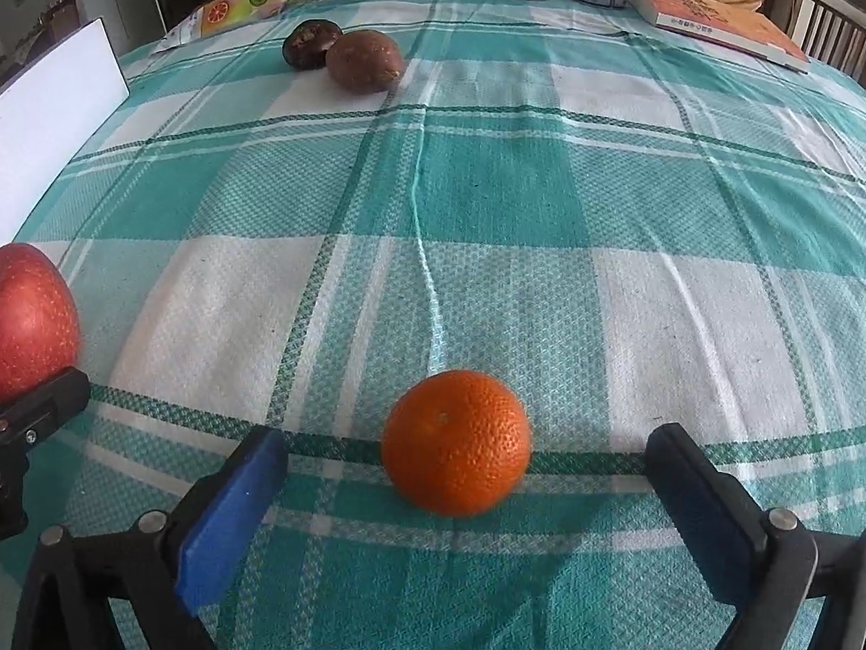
width across the small orange - 3.4 centimetres
sensor-to-small orange distance - 8.5 centimetres
